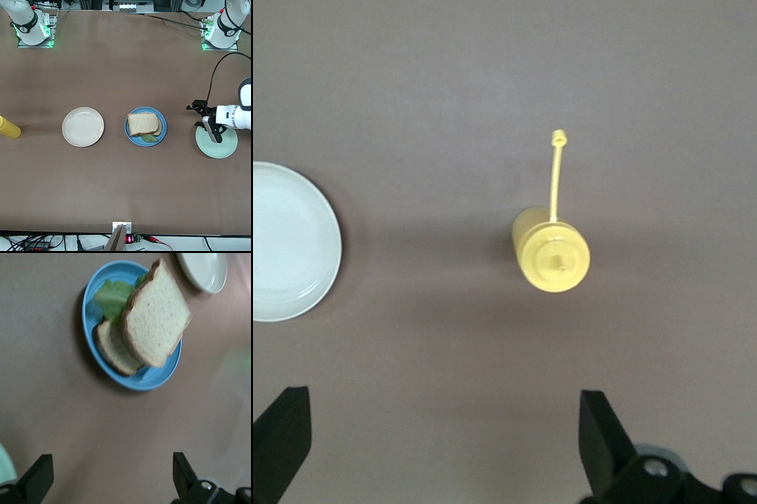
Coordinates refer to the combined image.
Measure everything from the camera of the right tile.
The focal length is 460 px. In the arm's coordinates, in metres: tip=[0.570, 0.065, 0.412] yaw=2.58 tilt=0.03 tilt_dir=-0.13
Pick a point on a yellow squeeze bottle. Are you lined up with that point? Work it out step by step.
Yellow squeeze bottle: at (553, 257)
Where the gripper would land: (477, 239)
Offset right in the picture ≈ 0.071 m
Offset up in the picture ≈ 0.007 m (measured in the arm's xy plane; from this camera angle, the point appears below the landing spot)
Picture right, in the arm's axes = (cos(yaw), sin(yaw)) = (cos(2.58), sin(2.58)) = (-0.846, 0.533)
Picture up, in the arm's axes = (-sin(yaw), cos(yaw)) = (-0.533, -0.846)
Move = offset right * picture right + offset up * picture up = 0.071 * (-0.846, 0.533) + 0.007 * (-0.533, -0.846) = (-0.064, 0.032) m
New position = tip + move = (0.570, 0.065) + (-0.064, 0.032) = (0.506, 0.097) m
Distance to move = sqrt((-0.064)^2 + 0.032^2) = 0.072 m
Lined up (within 0.02 m)? 0.072 >= 0.02, so no
